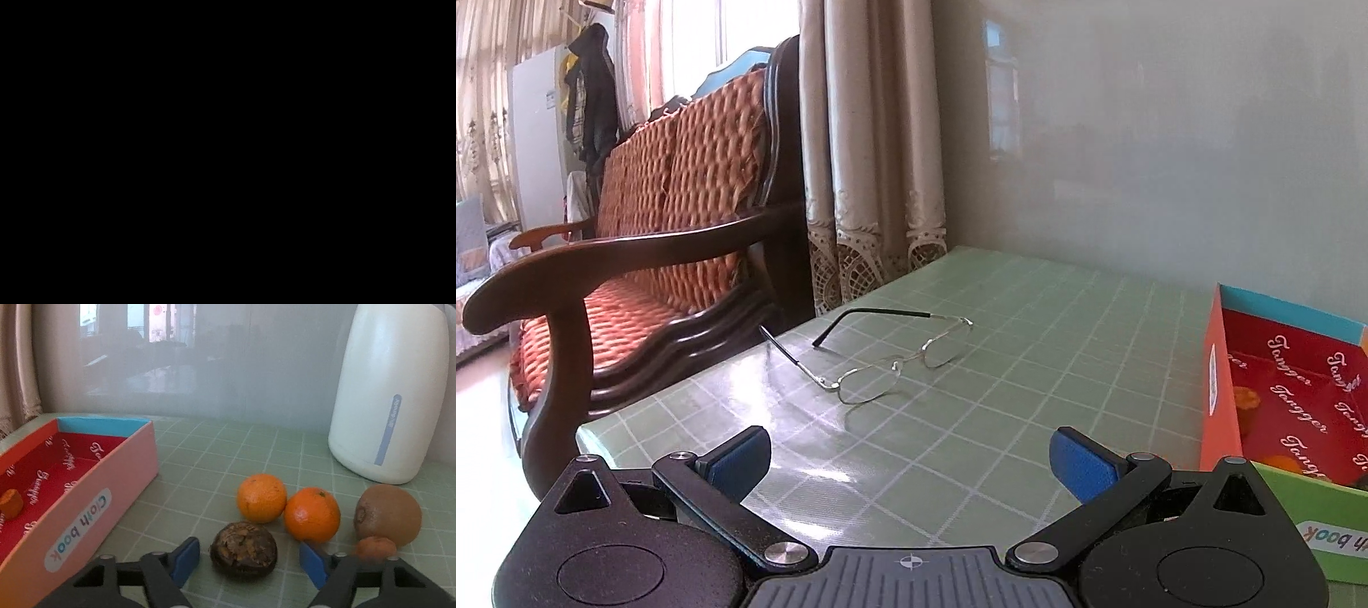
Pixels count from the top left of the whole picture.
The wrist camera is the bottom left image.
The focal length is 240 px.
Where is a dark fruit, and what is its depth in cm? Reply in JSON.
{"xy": [243, 550], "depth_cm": 14.0}
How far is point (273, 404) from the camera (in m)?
0.360
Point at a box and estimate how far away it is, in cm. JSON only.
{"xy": [96, 500], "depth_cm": 14.6}
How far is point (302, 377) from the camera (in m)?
0.324
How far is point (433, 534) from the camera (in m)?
0.180
